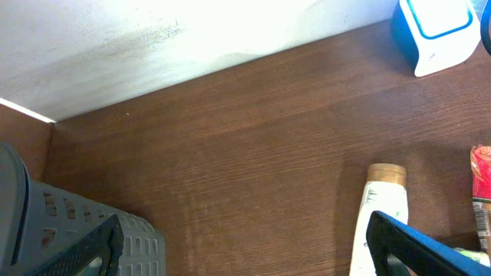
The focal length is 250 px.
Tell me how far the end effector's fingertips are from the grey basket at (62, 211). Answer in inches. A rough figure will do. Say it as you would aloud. Nine inches
